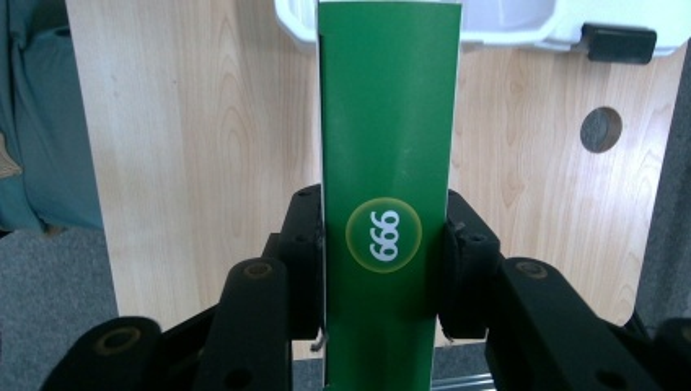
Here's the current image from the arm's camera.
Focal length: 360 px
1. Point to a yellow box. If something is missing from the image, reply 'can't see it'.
can't see it
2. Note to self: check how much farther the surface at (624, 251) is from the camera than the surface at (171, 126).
95 mm
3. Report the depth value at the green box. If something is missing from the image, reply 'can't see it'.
82 mm
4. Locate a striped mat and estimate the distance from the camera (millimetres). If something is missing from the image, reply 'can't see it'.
can't see it
